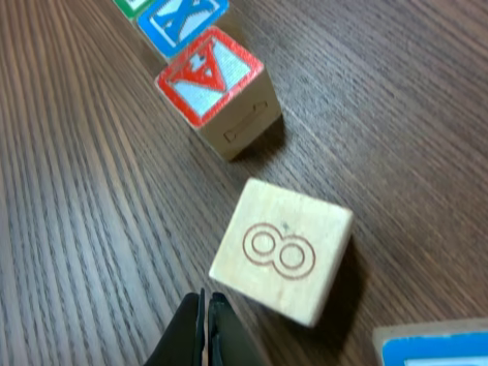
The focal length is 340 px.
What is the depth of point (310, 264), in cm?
8.2
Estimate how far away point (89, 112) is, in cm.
17.1
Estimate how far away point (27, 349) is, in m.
0.144
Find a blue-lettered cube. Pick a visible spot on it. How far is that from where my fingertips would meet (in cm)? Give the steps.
Where the fingertips would meet: pixel (204, 308), depth ≈ 9.5 cm
Blue-lettered cube: pixel (175, 20), depth ≈ 12.4 cm
Ahead = object depth - fingertip depth = 12.4 - 9.5 = 2.9 cm
Right of the fingertips ≈ -1.1 cm
Down from the fingertips ≈ -9.6 cm
Straight-line distance = √(ahead² + right² + down²) = √(2.9² + (-1.1)² + (-9.6)²) = 10.1 cm
